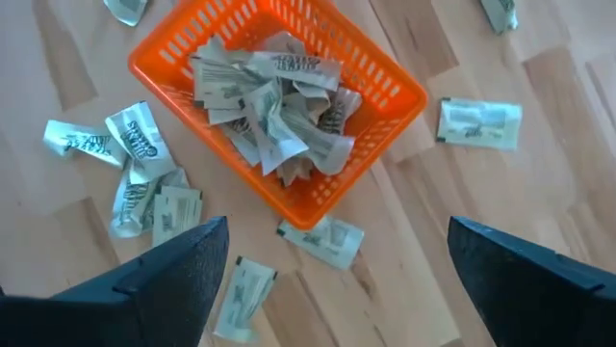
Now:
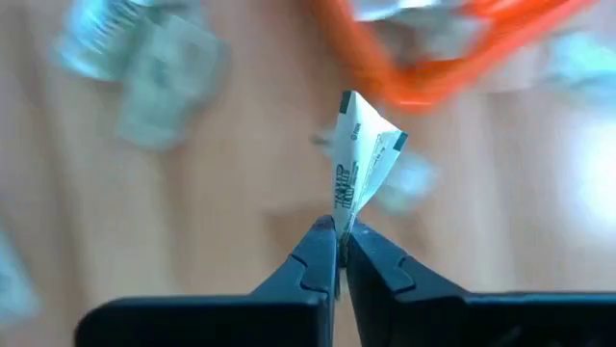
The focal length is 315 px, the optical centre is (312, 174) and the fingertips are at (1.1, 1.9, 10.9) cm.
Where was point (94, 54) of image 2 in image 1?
[128, 223]
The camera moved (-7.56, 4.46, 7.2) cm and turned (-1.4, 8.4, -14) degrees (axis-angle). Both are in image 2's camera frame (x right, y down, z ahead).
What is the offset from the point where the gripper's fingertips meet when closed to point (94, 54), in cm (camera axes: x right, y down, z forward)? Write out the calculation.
Match in image 1: (128, 223)
Lens distortion: small
Corrected for the turn = (128, 223) rotated by (1.4, -8.4, 14) degrees = (54, 163)
Shift in y = 163 - 54 = 109 px
Pixels from centre = 163 - 174 = -11 px
Depth = (focal length · move down - pixels from centre · move ahead) / shift = (315 · 4.46 - (-11) · 7.2) / 109 = (1404.9 - (-79.2)) / 109 = 1484.1 / 109 = 13.6 cm
Right of the camera ≈ -9.6 cm
Down from the camera ≈ -5.3 cm
Offset = (right, down, depth) - fingertips = (-9.6, -5.3, 13.6) - (1.1, 1.9, 10.9) = (-10.7, -7.2, 2.7) cm
Between the fingers? no
